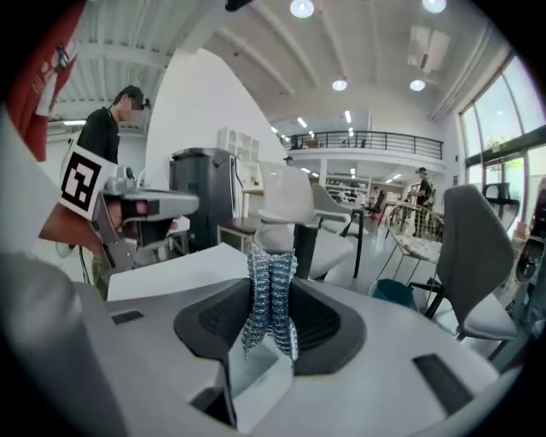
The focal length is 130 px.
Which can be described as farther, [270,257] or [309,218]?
[309,218]

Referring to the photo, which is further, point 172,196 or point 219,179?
point 219,179

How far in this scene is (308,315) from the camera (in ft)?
0.245

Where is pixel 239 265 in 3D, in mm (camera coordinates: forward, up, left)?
(372, -145, 102)

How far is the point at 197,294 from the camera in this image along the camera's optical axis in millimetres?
67

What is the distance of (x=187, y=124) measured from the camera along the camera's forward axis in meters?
1.625

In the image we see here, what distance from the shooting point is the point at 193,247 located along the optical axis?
3.878 feet

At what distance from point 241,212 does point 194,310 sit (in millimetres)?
1404

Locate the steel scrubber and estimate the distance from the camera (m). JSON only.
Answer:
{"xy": [271, 317], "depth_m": 0.093}

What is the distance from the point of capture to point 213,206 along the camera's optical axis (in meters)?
1.122

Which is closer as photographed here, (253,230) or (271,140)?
(253,230)

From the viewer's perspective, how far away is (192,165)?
1.020 m

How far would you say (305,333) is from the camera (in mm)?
74

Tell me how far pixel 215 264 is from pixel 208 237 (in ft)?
2.933

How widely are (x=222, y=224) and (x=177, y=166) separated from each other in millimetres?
853

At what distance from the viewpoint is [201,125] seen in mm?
1850

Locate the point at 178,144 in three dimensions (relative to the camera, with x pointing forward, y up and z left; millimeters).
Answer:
(1602, 1143, 1479)

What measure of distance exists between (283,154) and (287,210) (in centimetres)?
397.8
